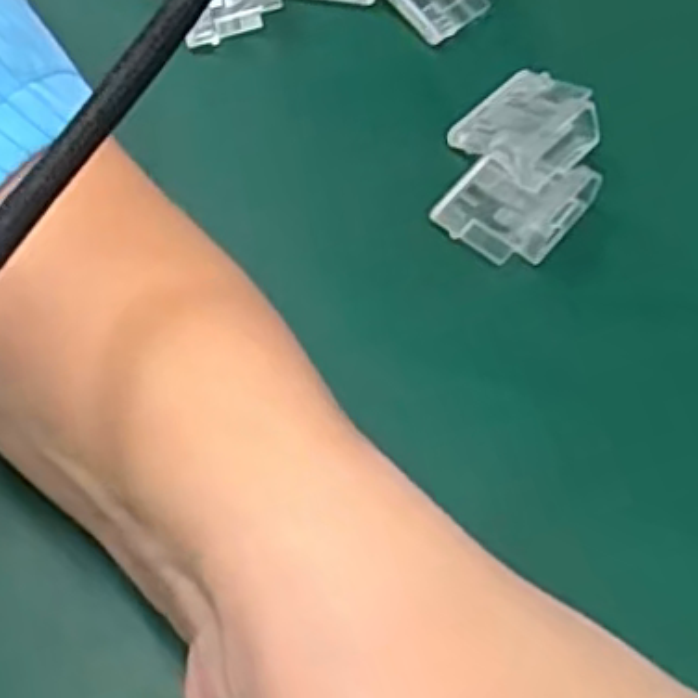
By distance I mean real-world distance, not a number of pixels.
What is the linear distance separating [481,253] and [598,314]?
1.11 inches

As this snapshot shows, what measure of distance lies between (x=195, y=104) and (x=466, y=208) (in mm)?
73

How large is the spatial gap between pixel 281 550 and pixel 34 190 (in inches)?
2.33

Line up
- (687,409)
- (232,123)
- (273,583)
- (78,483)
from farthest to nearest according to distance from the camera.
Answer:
(232,123), (687,409), (78,483), (273,583)

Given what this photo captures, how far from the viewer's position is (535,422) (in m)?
0.232

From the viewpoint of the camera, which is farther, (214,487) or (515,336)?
(515,336)

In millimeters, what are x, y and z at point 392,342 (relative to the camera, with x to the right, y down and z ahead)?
(9, -2, 237)

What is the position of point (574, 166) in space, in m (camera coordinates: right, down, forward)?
(0.051, -0.041, 0.246)

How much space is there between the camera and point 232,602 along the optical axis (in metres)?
0.144

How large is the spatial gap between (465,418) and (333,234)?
51mm

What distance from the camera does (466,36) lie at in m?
0.266

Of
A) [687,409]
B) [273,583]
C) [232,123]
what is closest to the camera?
[273,583]

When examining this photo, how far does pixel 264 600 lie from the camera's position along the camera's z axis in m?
0.140

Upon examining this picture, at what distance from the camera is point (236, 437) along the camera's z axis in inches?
5.96

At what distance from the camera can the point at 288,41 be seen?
0.866 ft

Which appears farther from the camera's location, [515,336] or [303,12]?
[303,12]

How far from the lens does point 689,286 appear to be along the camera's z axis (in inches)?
9.57

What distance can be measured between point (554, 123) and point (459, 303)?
48 millimetres

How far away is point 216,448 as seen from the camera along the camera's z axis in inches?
5.95

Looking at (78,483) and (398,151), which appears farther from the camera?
(398,151)

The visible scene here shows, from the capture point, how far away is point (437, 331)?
0.778ft

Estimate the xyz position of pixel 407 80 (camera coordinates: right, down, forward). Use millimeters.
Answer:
(14, -66, 262)

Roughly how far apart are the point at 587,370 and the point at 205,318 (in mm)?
104
